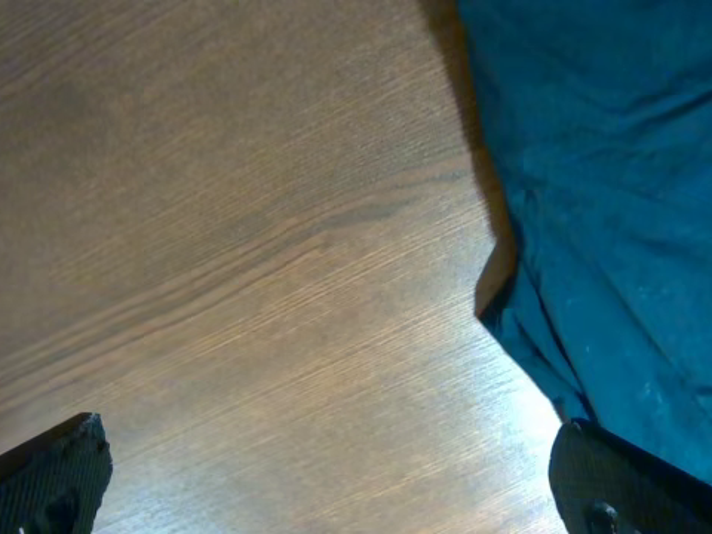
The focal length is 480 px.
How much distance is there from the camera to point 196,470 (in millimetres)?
344

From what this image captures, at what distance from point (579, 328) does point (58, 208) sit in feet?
1.14

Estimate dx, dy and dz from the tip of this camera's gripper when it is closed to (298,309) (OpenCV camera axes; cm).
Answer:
(-3.3, -0.6, 22.9)

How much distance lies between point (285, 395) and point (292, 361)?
0.085ft

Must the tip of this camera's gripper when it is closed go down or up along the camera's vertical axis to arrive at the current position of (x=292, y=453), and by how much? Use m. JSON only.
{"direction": "down", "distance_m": 0.099}

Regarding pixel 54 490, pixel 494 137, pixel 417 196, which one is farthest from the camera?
pixel 417 196

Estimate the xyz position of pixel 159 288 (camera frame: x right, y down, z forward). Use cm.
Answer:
(-13.3, 1.5, 31.8)

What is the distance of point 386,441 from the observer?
0.34 meters

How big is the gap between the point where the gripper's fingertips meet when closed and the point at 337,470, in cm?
27.8

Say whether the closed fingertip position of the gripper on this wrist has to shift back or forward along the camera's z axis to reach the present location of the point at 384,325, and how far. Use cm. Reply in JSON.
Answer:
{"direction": "forward", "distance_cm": 23.4}

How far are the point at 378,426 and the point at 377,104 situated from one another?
21.9 cm

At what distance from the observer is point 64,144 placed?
298mm

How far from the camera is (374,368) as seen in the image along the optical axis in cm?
33.4

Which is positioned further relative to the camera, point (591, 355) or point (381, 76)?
point (591, 355)

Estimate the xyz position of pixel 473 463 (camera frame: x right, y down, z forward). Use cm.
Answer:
(8.5, 14.2, 35.2)

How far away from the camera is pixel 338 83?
29.9 centimetres

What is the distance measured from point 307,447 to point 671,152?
0.971ft

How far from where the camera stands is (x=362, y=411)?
13.39 inches

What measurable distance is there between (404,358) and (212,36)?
0.24 m

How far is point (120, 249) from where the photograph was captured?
0.31m

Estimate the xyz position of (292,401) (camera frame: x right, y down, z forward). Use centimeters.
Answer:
(-4.5, 9.4, 33.7)

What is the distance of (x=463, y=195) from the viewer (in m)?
0.32

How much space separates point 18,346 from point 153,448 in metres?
0.12

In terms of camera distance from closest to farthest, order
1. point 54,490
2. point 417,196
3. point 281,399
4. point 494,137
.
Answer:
point 54,490 < point 494,137 < point 417,196 < point 281,399

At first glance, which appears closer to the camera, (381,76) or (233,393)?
(381,76)

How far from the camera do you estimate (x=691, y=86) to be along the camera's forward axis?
0.895 feet

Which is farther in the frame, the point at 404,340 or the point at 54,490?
the point at 404,340
